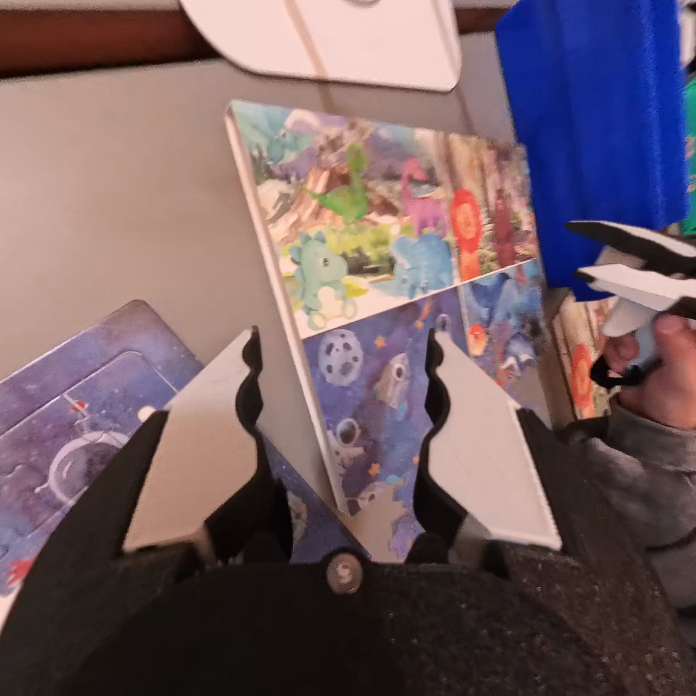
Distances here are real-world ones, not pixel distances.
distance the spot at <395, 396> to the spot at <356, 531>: 8.9 centimetres
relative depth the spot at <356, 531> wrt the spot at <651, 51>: -18.2 centimetres
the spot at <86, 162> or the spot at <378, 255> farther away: the spot at <378, 255>
